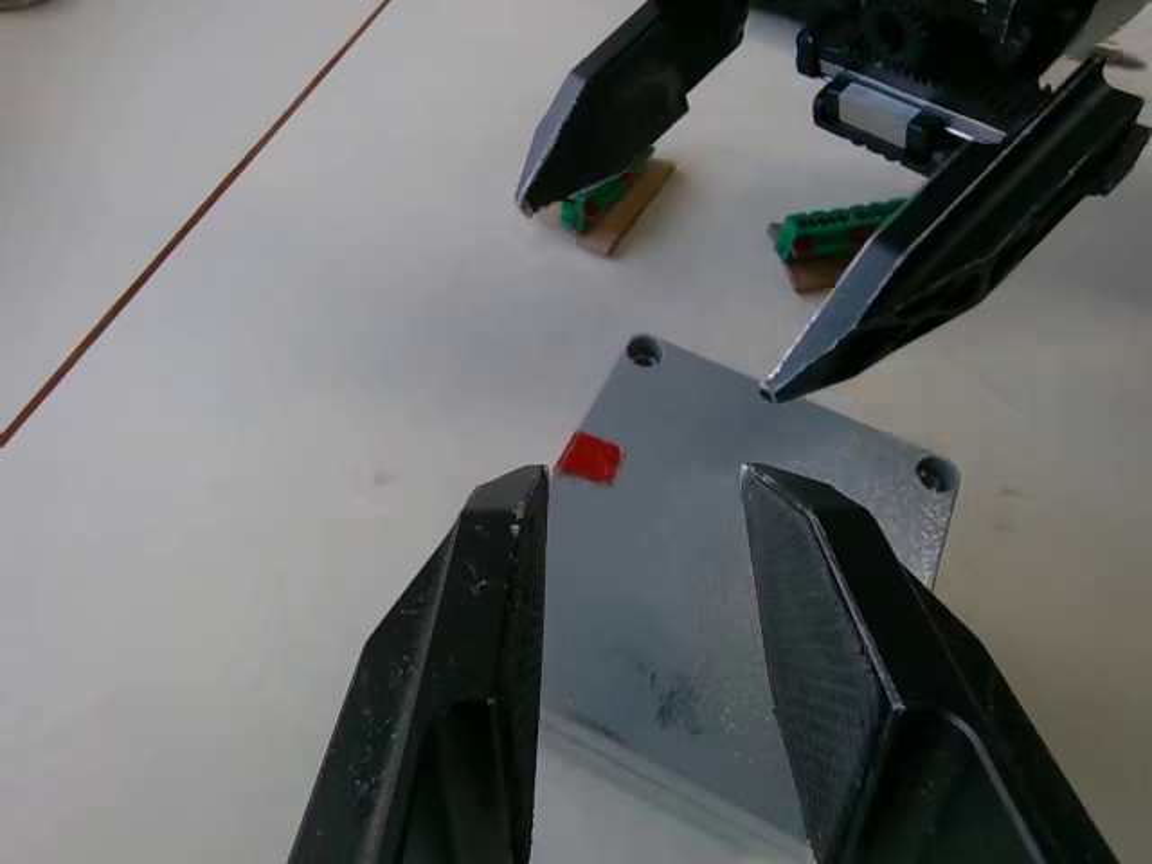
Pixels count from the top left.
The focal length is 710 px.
### Tell me how wide the red sticker at [589, 459] is. Tell me briefly.
1.1 cm, roughly.

### What's the range from the camera to the red sticker at [589, 459]? Tell me briefly.
13.8 cm, roughly.

